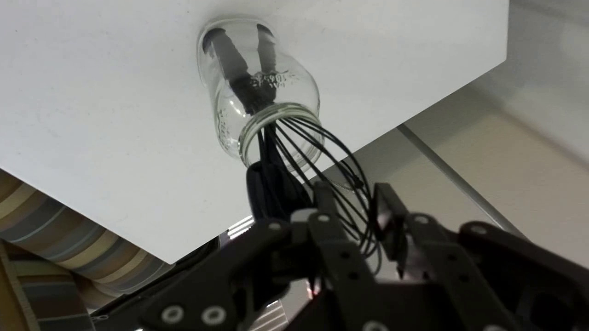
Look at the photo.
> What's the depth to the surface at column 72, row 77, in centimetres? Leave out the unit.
32.1
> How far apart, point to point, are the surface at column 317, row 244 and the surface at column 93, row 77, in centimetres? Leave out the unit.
31.7
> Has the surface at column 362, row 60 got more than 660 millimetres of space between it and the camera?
no
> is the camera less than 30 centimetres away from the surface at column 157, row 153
no
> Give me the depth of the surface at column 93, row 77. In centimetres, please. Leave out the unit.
32.7
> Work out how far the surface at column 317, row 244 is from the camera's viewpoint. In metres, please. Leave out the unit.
0.109
